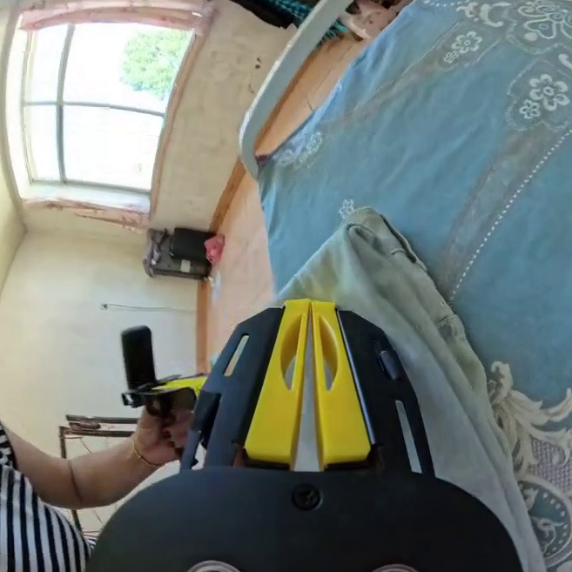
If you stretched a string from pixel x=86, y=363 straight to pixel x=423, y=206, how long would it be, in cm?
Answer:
Close to 457 centimeters.
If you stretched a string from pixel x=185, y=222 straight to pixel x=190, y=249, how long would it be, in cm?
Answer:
Close to 50 centimeters.
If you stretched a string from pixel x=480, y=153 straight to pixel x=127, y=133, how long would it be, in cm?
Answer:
Close to 396 centimeters.
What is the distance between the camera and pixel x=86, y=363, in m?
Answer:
Around 3.05 meters.
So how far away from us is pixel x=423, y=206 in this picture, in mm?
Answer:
Looks like 211 millimeters.
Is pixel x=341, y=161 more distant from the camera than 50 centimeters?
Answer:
Nope.
